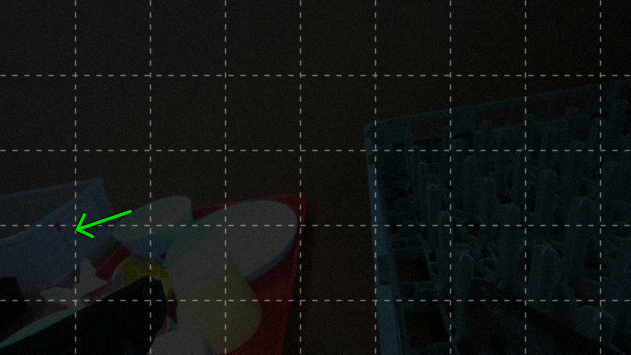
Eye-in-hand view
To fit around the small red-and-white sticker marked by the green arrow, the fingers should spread 7 cm.
